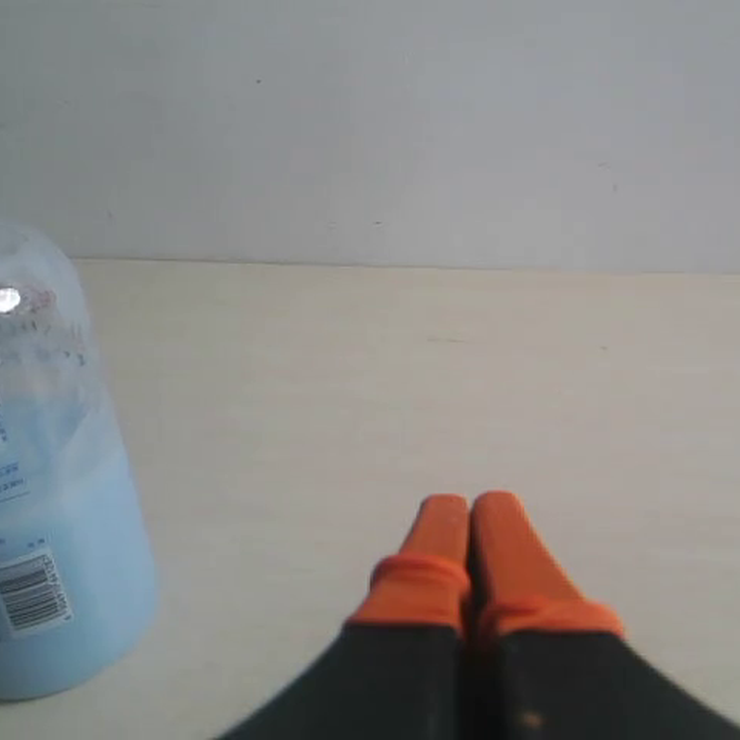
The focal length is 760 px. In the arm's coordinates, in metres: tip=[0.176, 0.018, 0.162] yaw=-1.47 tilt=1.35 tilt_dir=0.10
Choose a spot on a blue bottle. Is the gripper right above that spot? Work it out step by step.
Blue bottle: at (39, 507)
Where the gripper would land: below the picture
Gap right in the picture ≈ -0.150 m
Gap up in the picture ≈ 0.118 m
Picture right, in the arm's axes = (cos(yaw), sin(yaw)) = (cos(-1.47), sin(-1.47)) = (0.101, -0.995)
Picture up, in the arm's axes = (-sin(yaw), cos(yaw)) = (0.995, 0.101)
Move = gap right × picture right + gap up × picture up = -0.150 × (0.101, -0.995) + 0.118 × (0.995, 0.101) = (0.102, 0.161) m
Goal = tip + move = (0.176, 0.018) + (0.102, 0.161) = (0.278, 0.179) m
Distance to move = √(0.102² + 0.161²) = 0.191 m
Lined up (within 0.02 m)? 0.191 ≥ 0.02, so no
